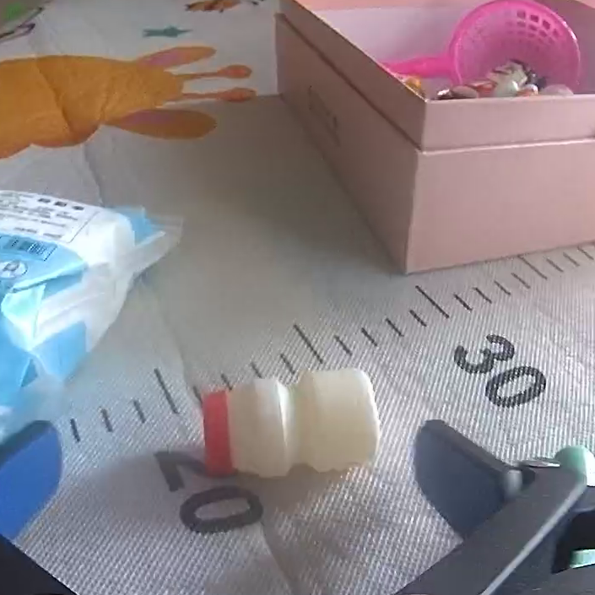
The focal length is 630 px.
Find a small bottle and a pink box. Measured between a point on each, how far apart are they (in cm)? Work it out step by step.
Small bottle: pixel (262, 427), depth ≈ 14.9 cm
Pink box: pixel (473, 180), depth ≈ 20.8 cm
Offset in the image plane ≈ 10.4 cm
Depth offset = 20.8 - 14.9 = 5.9 cm
Distance = √(offset in the image plane² + depth offset²) = √(10.4² + 5.9²) = 12.0 cm
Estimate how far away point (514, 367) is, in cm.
18.8
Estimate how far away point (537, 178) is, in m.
0.21
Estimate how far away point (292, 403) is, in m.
0.15
